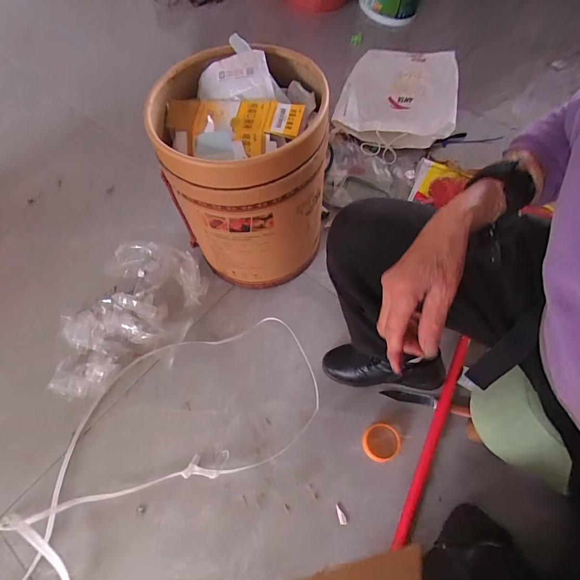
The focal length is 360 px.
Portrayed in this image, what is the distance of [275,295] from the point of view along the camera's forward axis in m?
0.89

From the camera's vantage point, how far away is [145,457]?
74.2cm

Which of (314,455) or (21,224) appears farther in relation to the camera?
(21,224)

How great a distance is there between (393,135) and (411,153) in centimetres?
7.4

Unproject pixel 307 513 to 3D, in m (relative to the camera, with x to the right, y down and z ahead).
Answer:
(0.034, 0.426, 0.695)

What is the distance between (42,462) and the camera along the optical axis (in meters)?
0.75

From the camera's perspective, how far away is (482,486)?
71.3cm

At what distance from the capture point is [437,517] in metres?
0.68

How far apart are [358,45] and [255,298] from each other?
126.5 centimetres

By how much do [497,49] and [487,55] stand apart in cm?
3.9

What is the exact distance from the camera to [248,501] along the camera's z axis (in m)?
0.70

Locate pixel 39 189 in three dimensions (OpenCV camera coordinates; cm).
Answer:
(-72.9, -29.3, 106.0)

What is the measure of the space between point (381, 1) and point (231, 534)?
5.947ft

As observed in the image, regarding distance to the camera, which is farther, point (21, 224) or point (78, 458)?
point (21, 224)

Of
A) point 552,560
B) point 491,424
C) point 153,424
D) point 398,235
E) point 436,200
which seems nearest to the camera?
point 398,235

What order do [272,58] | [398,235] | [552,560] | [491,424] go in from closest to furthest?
[398,235] < [552,560] < [491,424] < [272,58]

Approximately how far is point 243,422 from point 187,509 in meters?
0.19

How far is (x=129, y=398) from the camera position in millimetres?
788

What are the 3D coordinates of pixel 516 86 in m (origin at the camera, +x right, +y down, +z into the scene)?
(0.870, -0.780, 1.395)

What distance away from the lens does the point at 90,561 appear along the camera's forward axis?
0.67m

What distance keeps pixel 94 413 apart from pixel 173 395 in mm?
170

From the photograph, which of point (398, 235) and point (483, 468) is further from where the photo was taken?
point (483, 468)

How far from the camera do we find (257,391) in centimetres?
80.4
